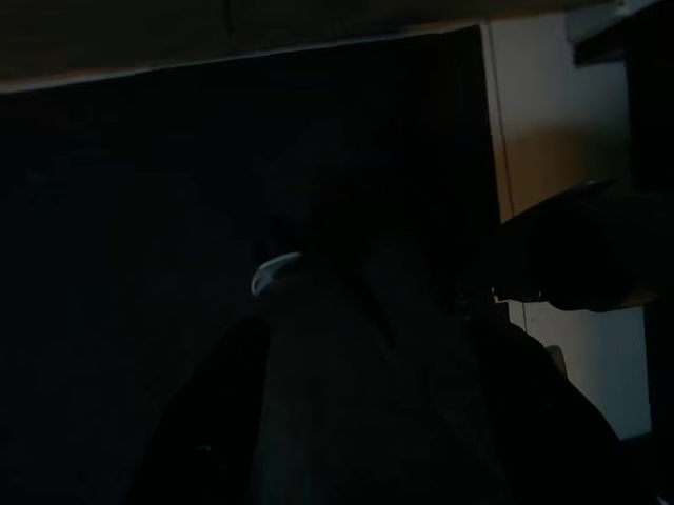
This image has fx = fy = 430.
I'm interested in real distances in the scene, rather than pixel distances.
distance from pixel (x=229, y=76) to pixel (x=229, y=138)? 0.093 metres
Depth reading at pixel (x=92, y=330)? 0.662 metres
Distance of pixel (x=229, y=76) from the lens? 0.645 metres
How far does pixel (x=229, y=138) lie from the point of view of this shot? 0.652 metres
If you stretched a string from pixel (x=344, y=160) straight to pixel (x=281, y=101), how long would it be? 0.132 metres
